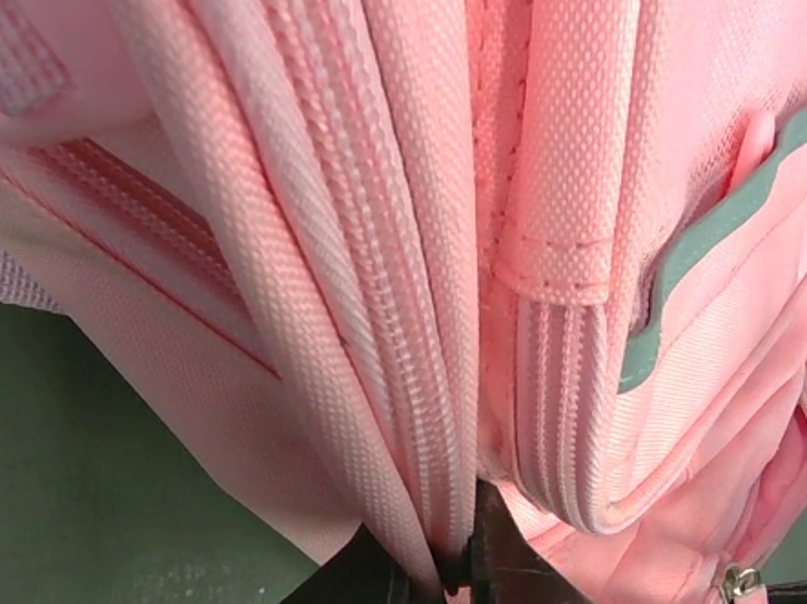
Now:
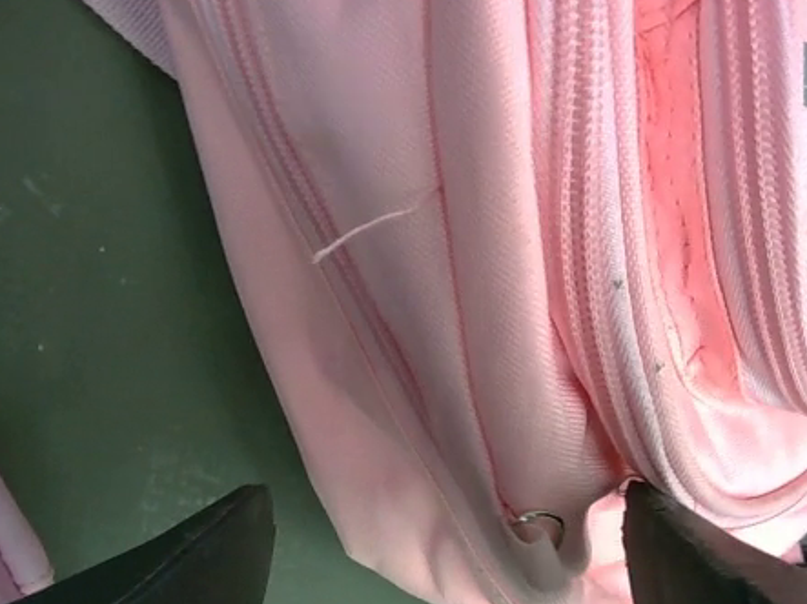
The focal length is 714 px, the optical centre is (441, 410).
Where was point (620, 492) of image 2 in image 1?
moved
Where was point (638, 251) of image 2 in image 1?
moved
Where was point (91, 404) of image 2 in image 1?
out of view
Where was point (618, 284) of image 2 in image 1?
moved
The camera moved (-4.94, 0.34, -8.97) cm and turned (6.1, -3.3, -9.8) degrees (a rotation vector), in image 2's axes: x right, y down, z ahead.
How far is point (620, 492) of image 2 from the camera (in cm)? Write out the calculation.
Same point in image 1: it moved, so can't triangulate
Estimated depth ≈ 13.9 cm
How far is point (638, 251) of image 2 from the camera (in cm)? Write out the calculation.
Same point in image 1: it moved, so can't triangulate
Estimated depth ≈ 11.4 cm
